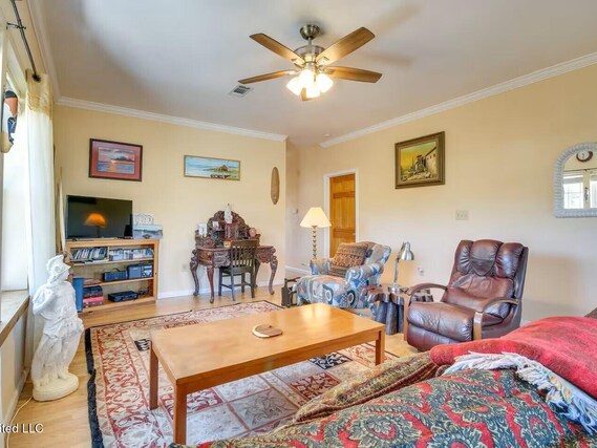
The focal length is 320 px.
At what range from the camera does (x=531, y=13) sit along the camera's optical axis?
92.7 inches

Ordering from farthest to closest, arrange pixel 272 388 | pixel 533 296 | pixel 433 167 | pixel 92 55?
pixel 433 167
pixel 533 296
pixel 92 55
pixel 272 388

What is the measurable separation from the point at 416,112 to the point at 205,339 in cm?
408

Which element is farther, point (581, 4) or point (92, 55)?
point (92, 55)

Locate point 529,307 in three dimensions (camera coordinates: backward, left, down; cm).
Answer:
(-351, -250, 91)

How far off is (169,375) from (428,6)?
9.36 ft

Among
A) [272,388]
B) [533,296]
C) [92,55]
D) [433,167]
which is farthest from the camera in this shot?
[433,167]

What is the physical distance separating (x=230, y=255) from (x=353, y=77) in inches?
110

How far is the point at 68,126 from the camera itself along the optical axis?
3.92 meters

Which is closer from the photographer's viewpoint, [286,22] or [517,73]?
[286,22]

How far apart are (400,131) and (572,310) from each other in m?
2.98

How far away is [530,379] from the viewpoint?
0.74 metres

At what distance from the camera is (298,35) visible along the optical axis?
8.45 ft

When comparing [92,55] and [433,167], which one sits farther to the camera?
[433,167]

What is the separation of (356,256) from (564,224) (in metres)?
2.14

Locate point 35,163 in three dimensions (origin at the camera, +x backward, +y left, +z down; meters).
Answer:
(-2.36, 2.03, -0.47)

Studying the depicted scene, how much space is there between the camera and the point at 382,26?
8.15 feet

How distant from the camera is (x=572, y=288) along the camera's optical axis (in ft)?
10.4

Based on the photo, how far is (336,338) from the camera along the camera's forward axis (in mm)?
1940

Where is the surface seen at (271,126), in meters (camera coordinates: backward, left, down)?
(-5.05, 0.44, -1.57)

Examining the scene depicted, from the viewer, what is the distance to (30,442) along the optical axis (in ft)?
5.18

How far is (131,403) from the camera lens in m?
1.93

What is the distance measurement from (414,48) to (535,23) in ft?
2.82
